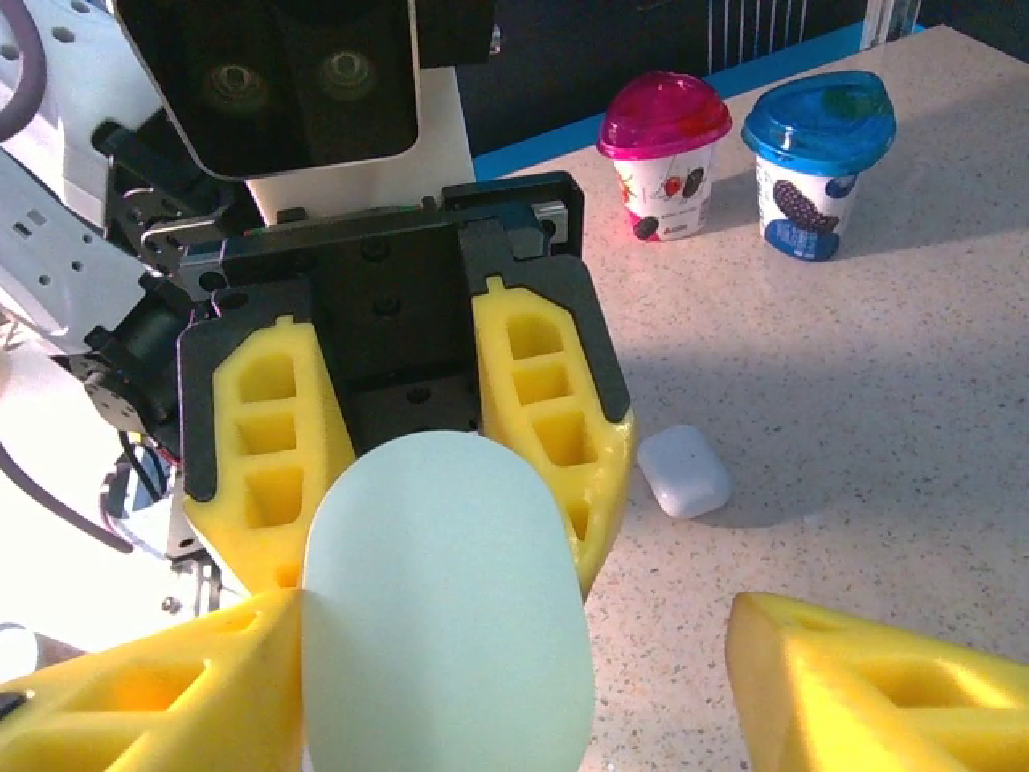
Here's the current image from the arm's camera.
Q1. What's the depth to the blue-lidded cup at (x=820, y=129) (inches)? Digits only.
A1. 16.7

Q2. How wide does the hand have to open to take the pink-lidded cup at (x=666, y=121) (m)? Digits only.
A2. 0.090

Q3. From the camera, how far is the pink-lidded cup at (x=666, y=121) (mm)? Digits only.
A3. 466

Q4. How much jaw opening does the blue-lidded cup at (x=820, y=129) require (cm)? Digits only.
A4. 8.8

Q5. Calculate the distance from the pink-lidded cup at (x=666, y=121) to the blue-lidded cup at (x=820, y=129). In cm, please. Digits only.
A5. 10.7

